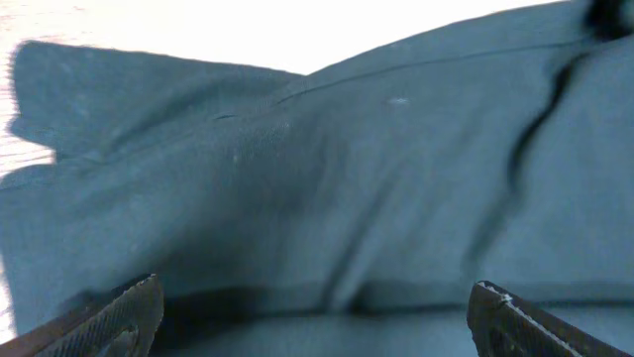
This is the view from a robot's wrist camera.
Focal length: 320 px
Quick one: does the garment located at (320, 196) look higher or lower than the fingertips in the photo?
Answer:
Higher.
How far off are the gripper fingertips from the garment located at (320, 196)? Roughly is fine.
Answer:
Around 9 centimeters.
